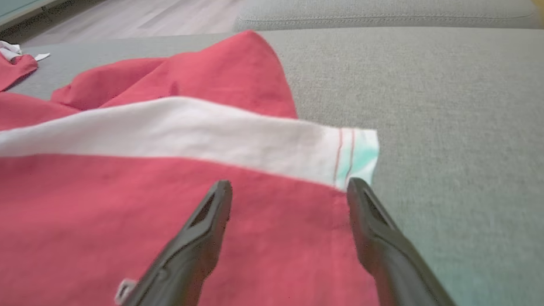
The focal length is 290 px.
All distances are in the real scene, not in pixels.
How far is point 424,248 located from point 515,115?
0.128 m

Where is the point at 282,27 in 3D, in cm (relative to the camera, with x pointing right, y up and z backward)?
(2.0, 22.8, -53.2)

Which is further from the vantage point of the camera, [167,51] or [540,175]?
[167,51]

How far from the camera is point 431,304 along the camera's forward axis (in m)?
0.058

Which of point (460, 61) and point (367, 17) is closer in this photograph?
point (460, 61)

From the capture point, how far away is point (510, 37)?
283mm

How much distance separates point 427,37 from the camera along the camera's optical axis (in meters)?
0.297

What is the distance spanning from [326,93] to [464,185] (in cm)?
11.7

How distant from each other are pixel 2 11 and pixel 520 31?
2388 millimetres

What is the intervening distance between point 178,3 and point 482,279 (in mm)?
2259

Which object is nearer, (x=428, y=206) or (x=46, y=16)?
(x=428, y=206)

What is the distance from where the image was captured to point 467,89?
21.2 centimetres

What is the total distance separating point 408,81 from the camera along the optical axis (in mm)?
227

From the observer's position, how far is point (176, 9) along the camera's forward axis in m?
1.901

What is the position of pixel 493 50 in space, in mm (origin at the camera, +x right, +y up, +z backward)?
(206, 96, -259)

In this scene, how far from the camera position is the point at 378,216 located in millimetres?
87

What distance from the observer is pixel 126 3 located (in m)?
2.181
